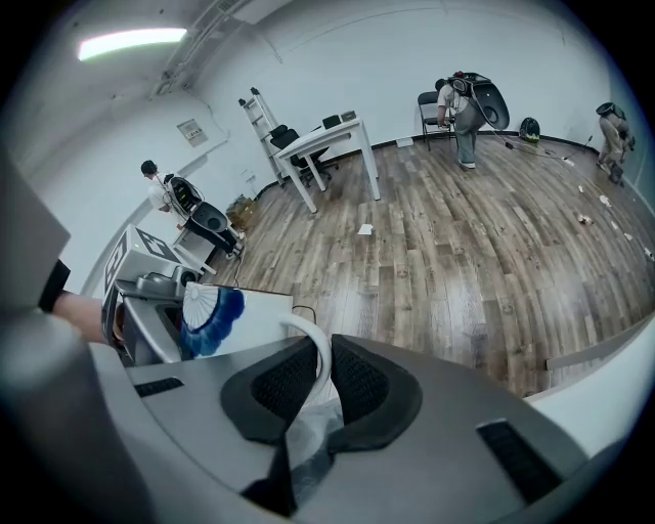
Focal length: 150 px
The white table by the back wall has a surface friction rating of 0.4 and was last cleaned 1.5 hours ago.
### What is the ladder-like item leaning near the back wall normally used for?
Climbing to reach high places.

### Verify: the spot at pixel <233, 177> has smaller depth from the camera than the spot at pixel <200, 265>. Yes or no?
no

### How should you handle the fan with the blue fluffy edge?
Grip it gently by a firm part so the fluffy edge isn't crushed or torn.

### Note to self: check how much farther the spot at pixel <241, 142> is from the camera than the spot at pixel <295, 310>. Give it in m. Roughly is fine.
1.5

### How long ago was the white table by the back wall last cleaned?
1.5 hours ago.

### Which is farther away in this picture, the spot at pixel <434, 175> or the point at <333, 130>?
spot at pixel <434, 175>

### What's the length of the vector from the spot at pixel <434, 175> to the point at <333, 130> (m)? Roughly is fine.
1.2

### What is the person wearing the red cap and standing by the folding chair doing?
The cap by the chair is dark, not red; they're bending forward.

